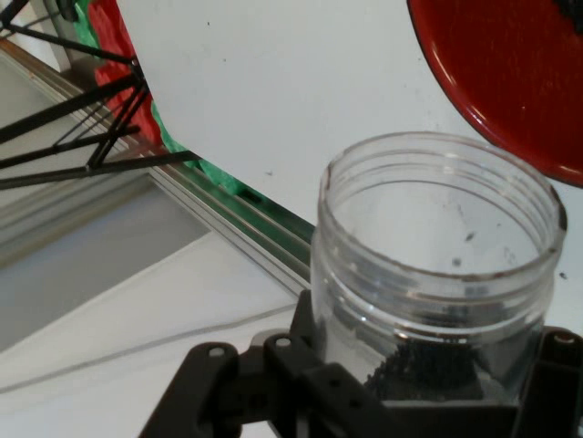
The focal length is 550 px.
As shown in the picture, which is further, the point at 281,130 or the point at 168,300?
the point at 168,300

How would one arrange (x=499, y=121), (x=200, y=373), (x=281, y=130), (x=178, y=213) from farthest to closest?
(x=178, y=213) > (x=281, y=130) > (x=499, y=121) > (x=200, y=373)

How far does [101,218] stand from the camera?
1044 millimetres

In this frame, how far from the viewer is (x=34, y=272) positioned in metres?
0.946

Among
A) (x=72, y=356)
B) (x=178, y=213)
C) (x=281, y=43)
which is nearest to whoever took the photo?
(x=281, y=43)

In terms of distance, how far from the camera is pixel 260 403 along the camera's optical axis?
133 mm

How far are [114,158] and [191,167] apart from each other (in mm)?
246

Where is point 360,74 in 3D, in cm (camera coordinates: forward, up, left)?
(37.8, 9.9, -4.7)

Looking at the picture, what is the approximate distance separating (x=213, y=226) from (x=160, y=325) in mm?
191

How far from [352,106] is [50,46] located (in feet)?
3.211

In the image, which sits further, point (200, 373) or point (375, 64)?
point (375, 64)

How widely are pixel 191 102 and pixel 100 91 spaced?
27.6 centimetres

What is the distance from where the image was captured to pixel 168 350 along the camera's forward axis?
0.743m

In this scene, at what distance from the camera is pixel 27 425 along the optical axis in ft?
2.266

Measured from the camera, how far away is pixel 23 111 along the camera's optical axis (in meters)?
1.674

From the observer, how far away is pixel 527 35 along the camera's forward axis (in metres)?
0.237

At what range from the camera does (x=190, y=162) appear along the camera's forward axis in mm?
966

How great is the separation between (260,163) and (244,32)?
5.84 inches

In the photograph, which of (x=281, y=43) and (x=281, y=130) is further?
(x=281, y=130)

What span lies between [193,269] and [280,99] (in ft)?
1.471

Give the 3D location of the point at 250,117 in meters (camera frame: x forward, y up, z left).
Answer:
(0.547, 0.102, 0.040)

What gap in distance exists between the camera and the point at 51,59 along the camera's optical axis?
121.6cm

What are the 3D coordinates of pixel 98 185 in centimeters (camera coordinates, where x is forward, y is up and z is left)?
(106.9, 6.5, 37.1)
